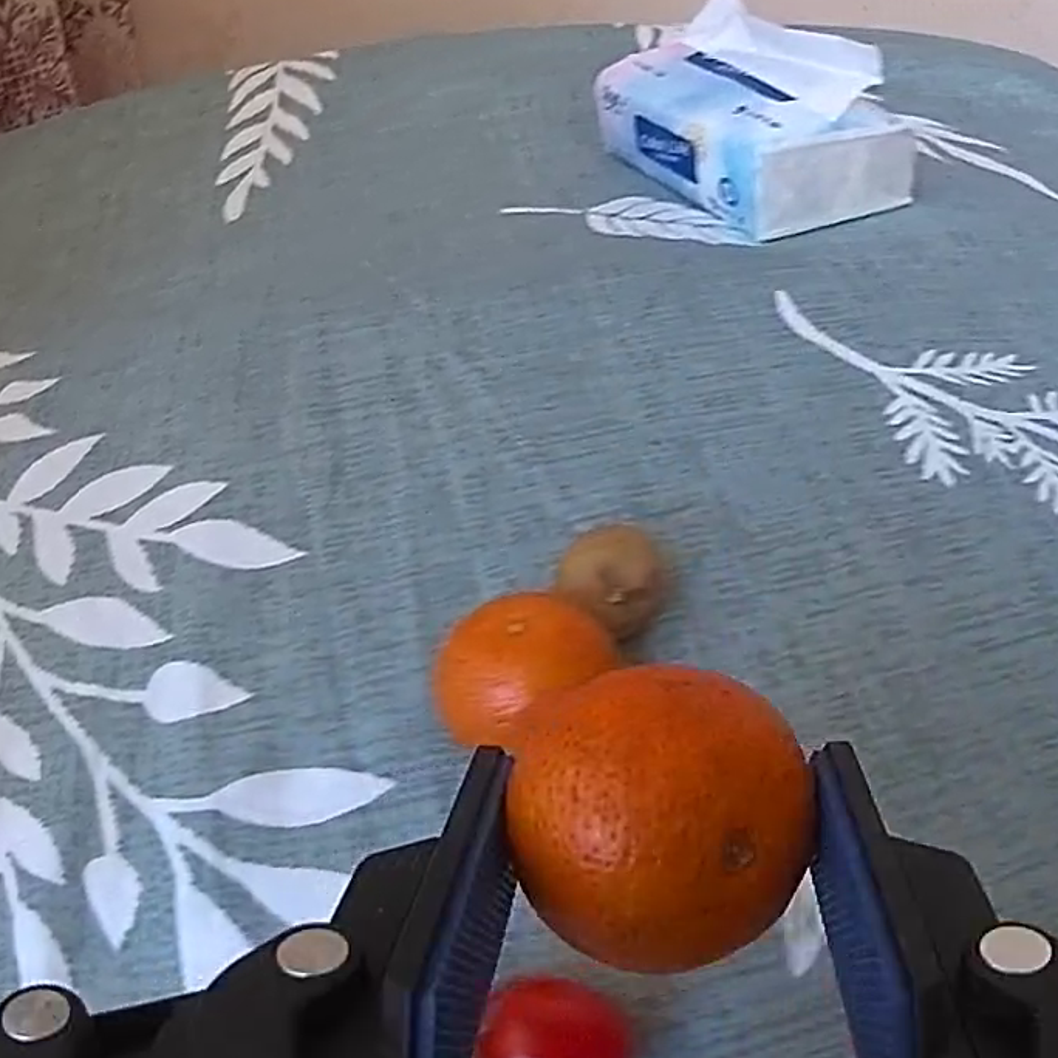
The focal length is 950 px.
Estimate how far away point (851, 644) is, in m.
0.23
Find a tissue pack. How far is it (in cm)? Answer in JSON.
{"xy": [729, 138], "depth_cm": 35.4}
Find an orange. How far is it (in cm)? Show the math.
Position in the image: (659, 788)
Edge pixels: (506, 819), (812, 819)
Apparent size = 812 - 506 = 306 px
True size ≈ 3.5 cm
Distance from the camera = focal length * true size / apparent size = 950 * 3.5 / 306 = 10.9 cm
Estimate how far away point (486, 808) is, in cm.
10.3
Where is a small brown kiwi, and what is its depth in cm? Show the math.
Position in the image: (616, 571)
Edge pixels: (574, 541), (661, 609)
Apparent size = sqrt((661 - 574)^2 + (609 - 541)^2) = 110 px
True size ≈ 2.6 cm
Distance from the camera = focal length * true size / apparent size = 950 * 2.6 / 110 = 22.5 cm
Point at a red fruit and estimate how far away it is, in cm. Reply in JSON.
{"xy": [557, 1046], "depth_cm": 14.2}
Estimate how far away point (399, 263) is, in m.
0.35
